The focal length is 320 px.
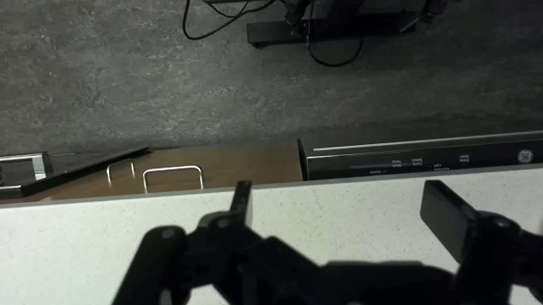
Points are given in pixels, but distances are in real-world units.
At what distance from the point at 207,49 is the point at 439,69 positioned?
913 mm

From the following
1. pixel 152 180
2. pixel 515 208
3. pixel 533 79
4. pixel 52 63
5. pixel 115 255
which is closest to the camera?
pixel 515 208

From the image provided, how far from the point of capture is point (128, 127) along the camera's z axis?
4.438ft

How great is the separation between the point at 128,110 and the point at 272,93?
2.012ft

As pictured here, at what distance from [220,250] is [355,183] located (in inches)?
13.43

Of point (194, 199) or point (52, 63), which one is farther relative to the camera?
point (52, 63)

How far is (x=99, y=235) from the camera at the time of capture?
46.4 cm

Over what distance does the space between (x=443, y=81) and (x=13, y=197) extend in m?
1.37

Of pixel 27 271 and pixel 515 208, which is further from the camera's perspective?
pixel 27 271

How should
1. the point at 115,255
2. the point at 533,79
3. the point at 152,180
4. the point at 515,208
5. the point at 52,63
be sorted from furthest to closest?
the point at 52,63 > the point at 533,79 > the point at 152,180 > the point at 115,255 > the point at 515,208

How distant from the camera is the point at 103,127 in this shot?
53.56 inches

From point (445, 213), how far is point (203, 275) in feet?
0.34

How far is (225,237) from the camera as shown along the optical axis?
10.8 cm

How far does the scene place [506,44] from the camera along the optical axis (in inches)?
46.46

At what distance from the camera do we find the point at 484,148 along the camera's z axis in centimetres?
46.2

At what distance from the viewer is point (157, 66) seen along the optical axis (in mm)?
1297

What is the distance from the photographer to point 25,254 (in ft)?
1.57

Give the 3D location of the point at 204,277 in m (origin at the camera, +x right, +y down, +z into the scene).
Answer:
(-0.025, 0.046, 0.116)

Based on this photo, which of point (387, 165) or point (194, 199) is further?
point (387, 165)

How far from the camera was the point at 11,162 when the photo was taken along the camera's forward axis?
0.82 metres

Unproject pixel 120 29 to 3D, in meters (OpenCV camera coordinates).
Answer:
(-0.609, -0.497, 1.282)

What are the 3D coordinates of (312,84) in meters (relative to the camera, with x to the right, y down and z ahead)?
(0.163, -0.270, 1.259)

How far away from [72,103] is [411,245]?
1.43 meters
